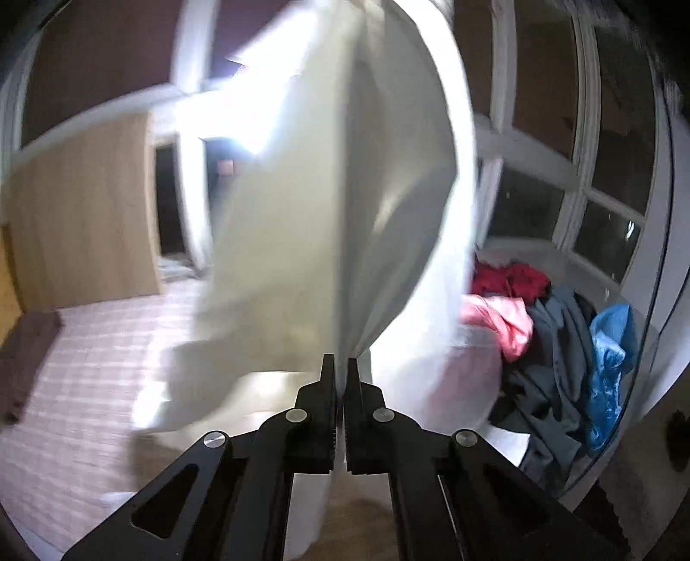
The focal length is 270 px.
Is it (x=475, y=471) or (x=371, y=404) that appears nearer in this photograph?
(x=475, y=471)

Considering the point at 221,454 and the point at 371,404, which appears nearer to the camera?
the point at 221,454

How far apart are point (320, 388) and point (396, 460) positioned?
41 millimetres

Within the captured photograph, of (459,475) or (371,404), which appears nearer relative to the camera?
(459,475)

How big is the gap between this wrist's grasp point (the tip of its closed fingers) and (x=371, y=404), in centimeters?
5.2

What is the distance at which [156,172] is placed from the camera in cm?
52.0

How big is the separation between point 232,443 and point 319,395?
34 millimetres

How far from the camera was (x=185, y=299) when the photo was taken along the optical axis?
0.509 meters

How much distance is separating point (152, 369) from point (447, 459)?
45.6cm

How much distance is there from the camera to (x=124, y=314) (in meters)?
0.441

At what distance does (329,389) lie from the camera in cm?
8.6

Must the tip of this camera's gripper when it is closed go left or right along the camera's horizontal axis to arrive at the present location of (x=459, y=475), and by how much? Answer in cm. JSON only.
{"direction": "right", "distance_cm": 2.9}

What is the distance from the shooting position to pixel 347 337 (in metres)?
0.103

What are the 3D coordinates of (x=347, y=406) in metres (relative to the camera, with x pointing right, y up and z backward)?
(0.002, -0.037, -0.079)

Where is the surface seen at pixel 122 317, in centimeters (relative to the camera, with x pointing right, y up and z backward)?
(-48.4, -6.2, -43.1)

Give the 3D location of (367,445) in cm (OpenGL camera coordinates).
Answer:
(0.7, -4.3, -6.4)

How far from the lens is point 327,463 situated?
0.194ft

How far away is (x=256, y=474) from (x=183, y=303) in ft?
1.833

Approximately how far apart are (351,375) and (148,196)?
715mm

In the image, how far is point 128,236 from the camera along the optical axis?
0.535 m

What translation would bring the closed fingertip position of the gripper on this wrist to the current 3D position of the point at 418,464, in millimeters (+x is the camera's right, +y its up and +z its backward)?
(18, -6, 80)

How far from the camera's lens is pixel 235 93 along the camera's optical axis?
410 mm

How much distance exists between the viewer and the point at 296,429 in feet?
0.216

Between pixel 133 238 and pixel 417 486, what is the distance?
2.589 feet
